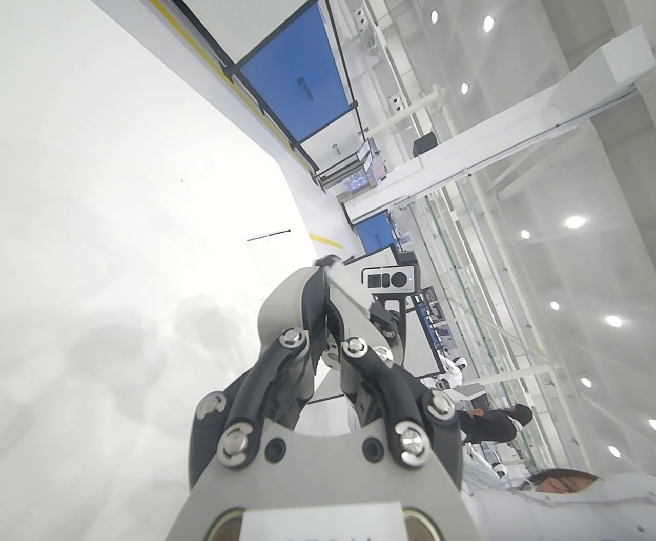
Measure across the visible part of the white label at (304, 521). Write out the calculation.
Actual size ≈ 3.4 cm
Edge pixels: (242, 521), (403, 521)
Size in the image = 403 - 242 = 161 px
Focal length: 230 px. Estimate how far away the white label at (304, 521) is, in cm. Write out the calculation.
Depth = focal length · actual size / size in the image = 230 · 3.4 / 161 = 4.9 cm
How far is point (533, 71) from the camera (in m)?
2.268
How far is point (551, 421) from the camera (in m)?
3.791
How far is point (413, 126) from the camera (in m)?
3.737
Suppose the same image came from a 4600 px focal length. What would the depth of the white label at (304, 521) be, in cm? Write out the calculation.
Depth = focal length · actual size / size in the image = 4600 · 3.4 / 161 = 97.1 cm
